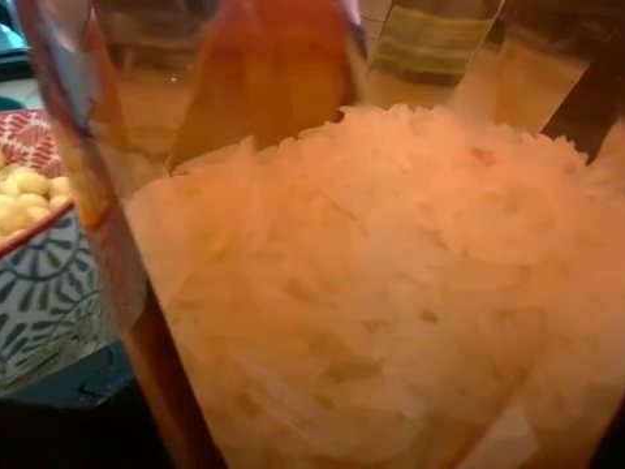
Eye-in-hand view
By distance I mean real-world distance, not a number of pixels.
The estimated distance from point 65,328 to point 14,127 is 3.8 inches.
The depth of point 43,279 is 4.0 inches.
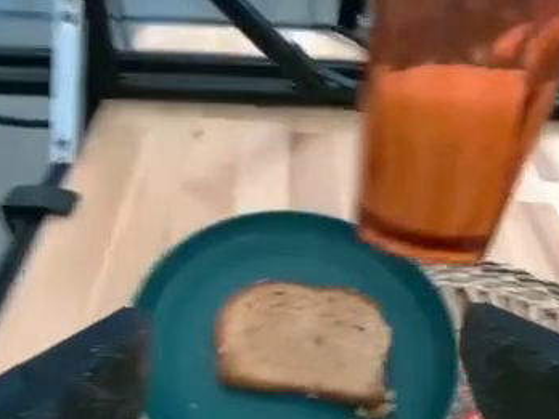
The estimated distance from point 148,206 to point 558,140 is 15.9 inches.
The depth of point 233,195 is 17.7 inches.
